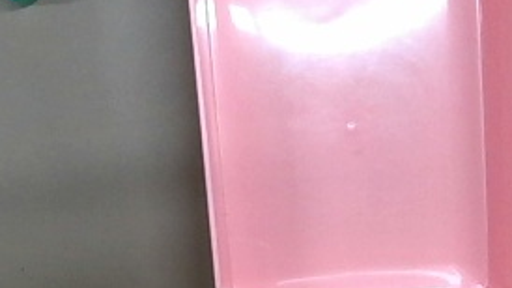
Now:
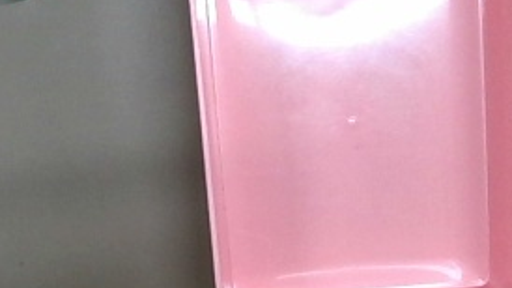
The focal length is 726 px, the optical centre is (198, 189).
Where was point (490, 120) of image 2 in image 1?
[488, 126]
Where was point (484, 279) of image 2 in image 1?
[483, 284]
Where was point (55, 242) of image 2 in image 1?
[56, 247]
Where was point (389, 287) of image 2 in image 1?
out of view
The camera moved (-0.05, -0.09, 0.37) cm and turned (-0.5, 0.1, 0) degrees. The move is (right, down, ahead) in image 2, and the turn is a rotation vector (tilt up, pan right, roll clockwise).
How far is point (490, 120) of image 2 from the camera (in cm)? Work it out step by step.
Match in image 1: (488, 126)
Lens distortion: small
Corrected for the turn = (488, 126) rotated by (0.5, -0.1, 0) degrees = (487, 120)
Shift in x = 487 - 490 = -3 px, too small to triangulate
Depth by eye ≈ 58.3 cm
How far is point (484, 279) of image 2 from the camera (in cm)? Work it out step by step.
Match in image 1: (483, 284)
Lens distortion: small
Corrected for the turn = (483, 284) rotated by (0.5, -0.1, 0) degrees = (481, 278)
Shift in x = 481 - 484 = -3 px, too small to triangulate
Depth by eye ≈ 61.4 cm
